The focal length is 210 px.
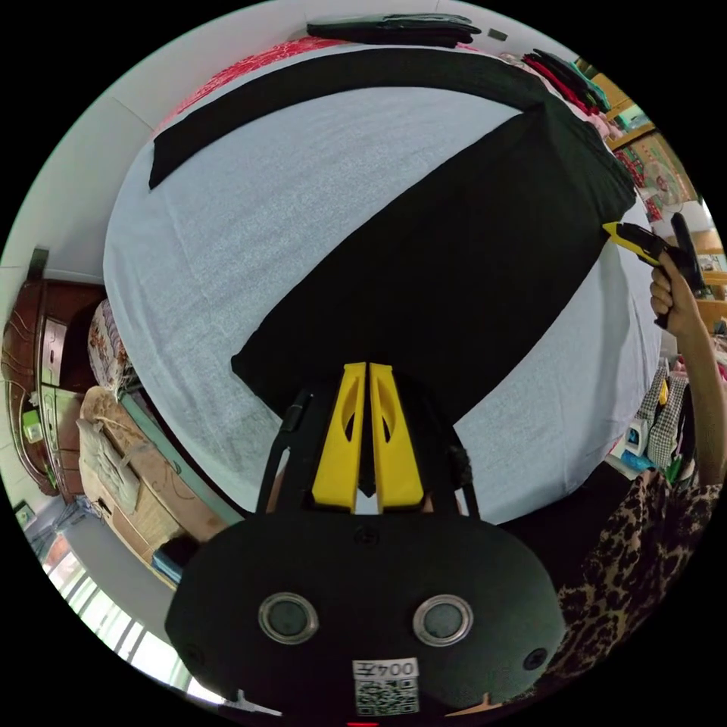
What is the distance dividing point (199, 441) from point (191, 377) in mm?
80

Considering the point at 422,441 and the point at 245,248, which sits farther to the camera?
the point at 245,248

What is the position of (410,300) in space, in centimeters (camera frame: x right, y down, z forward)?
(3.8, -6.2, 18.2)

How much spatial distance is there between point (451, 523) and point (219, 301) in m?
0.242

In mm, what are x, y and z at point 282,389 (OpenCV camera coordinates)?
(-80, 19, 191)

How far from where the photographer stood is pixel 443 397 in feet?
0.644

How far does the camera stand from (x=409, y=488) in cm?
6.3

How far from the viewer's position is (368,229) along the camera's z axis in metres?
0.173

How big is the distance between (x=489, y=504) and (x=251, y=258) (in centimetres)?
40.0

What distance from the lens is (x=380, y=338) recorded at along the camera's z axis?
0.186m

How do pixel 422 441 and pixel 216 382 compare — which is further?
pixel 216 382

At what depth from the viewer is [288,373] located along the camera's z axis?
0.620ft

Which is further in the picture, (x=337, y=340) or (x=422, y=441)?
(x=337, y=340)

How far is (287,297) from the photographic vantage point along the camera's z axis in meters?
0.179

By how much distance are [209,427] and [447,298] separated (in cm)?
28.3

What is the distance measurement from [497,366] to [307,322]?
0.189 metres

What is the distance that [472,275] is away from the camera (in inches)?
7.04

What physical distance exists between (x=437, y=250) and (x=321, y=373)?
0.515ft

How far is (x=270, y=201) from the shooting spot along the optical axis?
6.51 inches

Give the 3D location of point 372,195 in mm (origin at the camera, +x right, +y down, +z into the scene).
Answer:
(5, -171, 168)

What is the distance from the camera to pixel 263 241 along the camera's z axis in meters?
0.172
